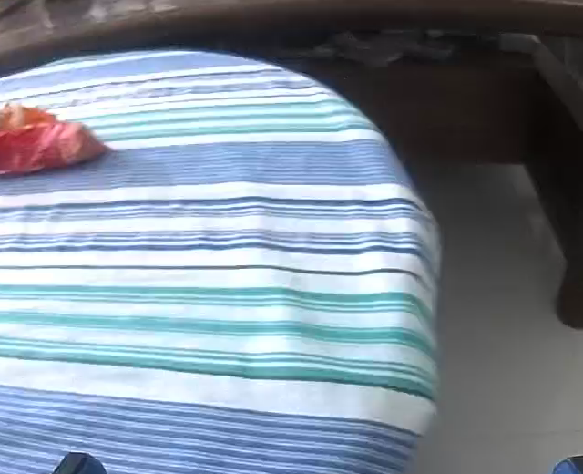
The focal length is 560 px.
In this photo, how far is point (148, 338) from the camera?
0.755ft

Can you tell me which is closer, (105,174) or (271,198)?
(271,198)

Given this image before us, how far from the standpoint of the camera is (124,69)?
0.525 meters

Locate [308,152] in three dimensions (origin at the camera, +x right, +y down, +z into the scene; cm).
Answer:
(1.0, -5.2, 34.6)

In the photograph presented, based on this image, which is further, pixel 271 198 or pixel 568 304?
pixel 568 304

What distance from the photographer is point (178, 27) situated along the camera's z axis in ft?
1.867

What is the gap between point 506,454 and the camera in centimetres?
63.4

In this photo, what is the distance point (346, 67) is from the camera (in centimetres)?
90.1

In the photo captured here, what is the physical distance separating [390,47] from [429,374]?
84.0 centimetres

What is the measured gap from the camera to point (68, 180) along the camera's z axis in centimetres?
35.4

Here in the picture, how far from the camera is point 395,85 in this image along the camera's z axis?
0.908 m

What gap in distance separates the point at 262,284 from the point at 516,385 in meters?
0.598

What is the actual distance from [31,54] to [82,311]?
47.4 cm

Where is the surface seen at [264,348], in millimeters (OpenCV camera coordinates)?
(-11, 44, 219)

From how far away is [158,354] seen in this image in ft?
0.732

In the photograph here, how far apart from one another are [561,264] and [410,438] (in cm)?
82.8

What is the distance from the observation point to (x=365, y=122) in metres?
0.374

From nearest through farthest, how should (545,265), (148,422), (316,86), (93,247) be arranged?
(148,422) < (93,247) < (316,86) < (545,265)

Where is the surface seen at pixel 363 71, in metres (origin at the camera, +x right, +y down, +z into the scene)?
(0.115, -0.275, 0.900)

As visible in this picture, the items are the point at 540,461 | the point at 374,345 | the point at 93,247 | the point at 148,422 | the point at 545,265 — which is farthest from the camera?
the point at 545,265

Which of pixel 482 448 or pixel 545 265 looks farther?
pixel 545 265

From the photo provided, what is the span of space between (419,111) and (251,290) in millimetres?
759

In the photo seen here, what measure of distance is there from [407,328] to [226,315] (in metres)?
0.076
